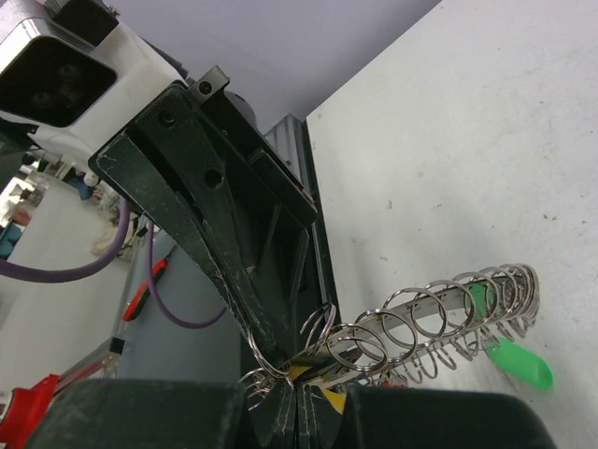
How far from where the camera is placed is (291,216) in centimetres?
19.4

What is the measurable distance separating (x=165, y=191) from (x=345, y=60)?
57.5 cm

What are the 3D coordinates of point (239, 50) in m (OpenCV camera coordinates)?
(-0.097, -0.289, 0.615)

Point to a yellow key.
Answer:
[334,400]

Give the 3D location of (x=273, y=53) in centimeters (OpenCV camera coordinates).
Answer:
(-4.1, -28.9, 62.4)

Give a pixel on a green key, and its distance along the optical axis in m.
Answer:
(516, 363), 0.251 m

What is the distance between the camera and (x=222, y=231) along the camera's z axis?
14.9cm

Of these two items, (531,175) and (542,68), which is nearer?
(531,175)

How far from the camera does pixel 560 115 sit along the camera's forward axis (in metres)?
0.324

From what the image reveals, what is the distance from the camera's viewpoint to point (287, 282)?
0.169 m

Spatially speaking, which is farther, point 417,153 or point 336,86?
point 336,86

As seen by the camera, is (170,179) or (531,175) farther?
(531,175)

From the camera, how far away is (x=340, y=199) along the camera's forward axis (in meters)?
0.487

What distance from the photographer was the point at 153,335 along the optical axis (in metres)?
0.676

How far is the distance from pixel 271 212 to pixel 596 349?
22.6 cm

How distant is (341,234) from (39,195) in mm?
2840

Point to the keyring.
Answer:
[439, 313]

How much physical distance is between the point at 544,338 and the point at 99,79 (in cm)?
31.1

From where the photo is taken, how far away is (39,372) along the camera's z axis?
2043 mm

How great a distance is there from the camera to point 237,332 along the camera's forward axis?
0.504 meters
